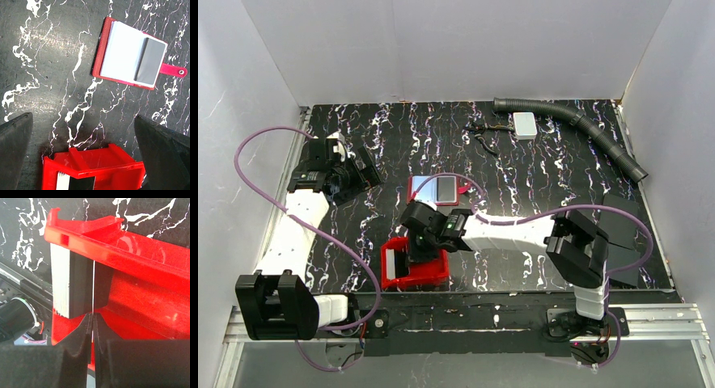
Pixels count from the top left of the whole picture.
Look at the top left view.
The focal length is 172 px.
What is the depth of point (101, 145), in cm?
36.1
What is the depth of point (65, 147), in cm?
32.6
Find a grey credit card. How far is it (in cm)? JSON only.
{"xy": [150, 61], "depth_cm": 34.2}
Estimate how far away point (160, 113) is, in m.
0.412
